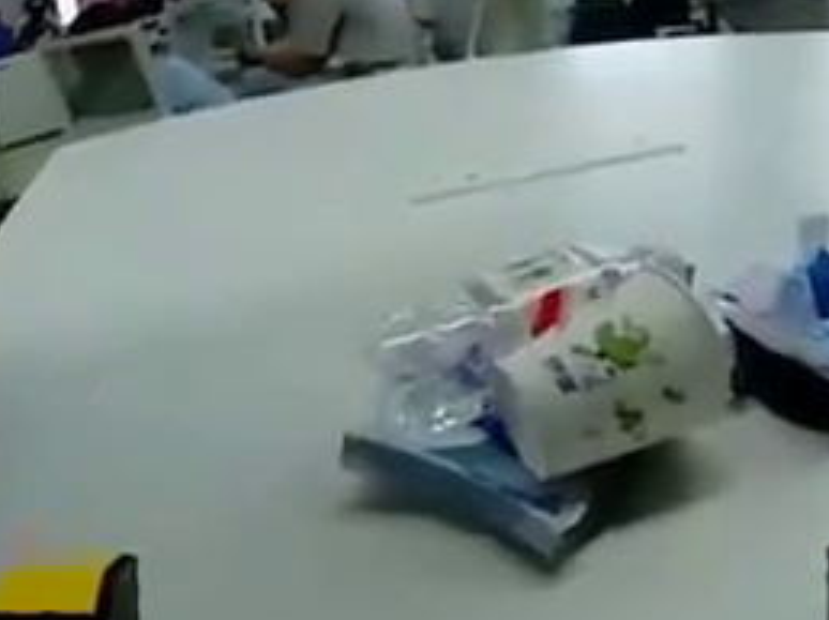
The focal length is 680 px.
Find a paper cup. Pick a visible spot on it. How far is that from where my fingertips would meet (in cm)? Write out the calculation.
Where the fingertips would meet: at (446, 534), depth ~ 12.4 cm
Paper cup: at (634, 371), depth ~ 25.2 cm
Forward = object depth - fingertip depth = 25.2 - 12.4 = 12.8 cm
Right of the fingertips ~ 6.9 cm
Down from the fingertips ~ -1.3 cm
Distance = sqrt(forward**2 + right**2 + down**2) = sqrt(12.8**2 + 6.9**2 + (-1.3)**2) = 14.6 cm
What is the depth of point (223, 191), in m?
0.67
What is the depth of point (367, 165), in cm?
69.6
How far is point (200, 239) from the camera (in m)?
0.56
